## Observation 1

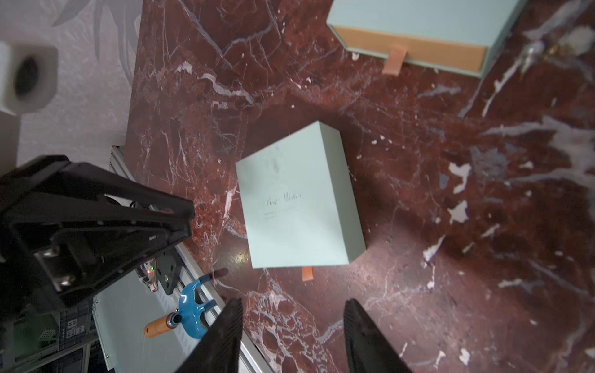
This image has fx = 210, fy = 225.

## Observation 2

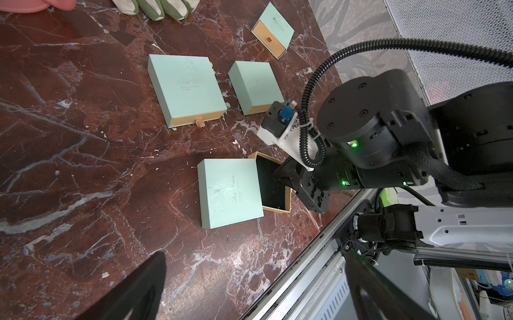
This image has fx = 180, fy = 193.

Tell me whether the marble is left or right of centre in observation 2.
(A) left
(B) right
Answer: (A)
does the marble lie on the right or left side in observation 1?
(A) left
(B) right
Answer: (B)
